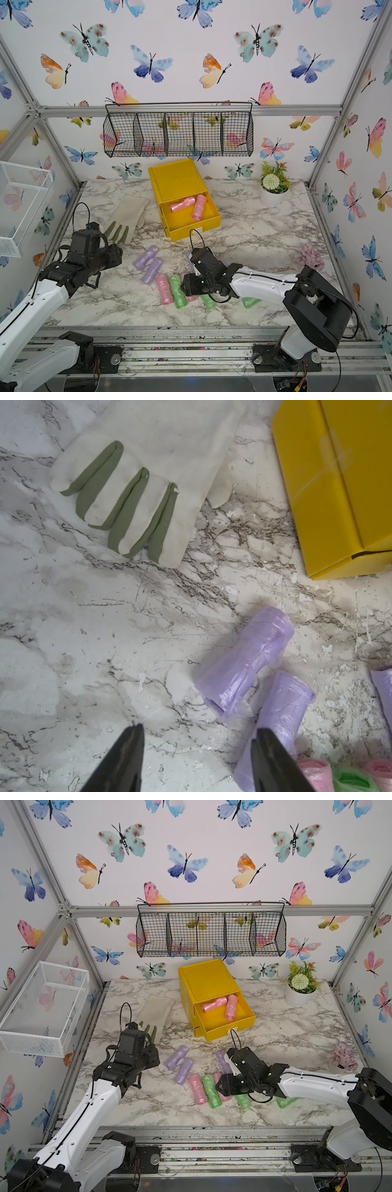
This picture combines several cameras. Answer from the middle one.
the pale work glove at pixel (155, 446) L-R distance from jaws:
Left: 4.3 centimetres.
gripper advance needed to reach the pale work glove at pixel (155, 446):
24.9 centimetres.
